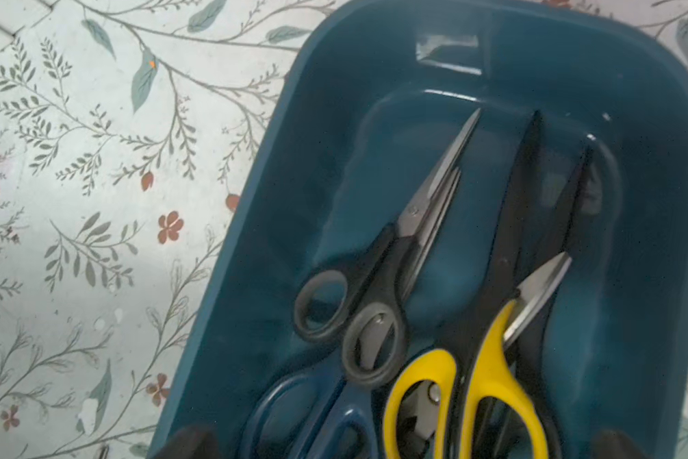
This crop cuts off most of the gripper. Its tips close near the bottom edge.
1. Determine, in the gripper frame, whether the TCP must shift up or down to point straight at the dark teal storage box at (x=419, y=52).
Up.
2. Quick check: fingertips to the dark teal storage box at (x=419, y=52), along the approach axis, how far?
Approx. 174 mm.
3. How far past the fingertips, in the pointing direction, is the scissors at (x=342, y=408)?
Approx. 83 mm.
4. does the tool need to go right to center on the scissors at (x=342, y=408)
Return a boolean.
False
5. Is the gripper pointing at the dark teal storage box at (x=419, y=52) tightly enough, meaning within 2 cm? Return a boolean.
False
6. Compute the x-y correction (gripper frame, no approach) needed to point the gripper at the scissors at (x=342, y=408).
Left: 26 mm / down: 84 mm.
